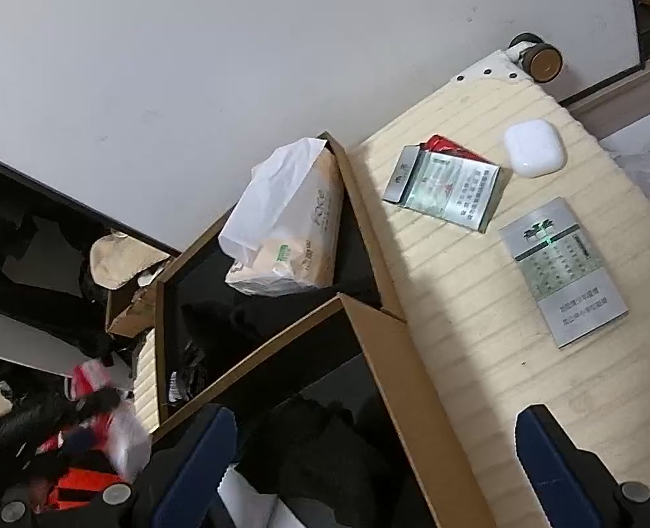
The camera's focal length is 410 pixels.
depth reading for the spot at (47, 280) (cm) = 79.5
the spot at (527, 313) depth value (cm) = 24.3
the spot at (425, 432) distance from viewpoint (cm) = 20.9
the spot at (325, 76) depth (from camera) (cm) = 38.1
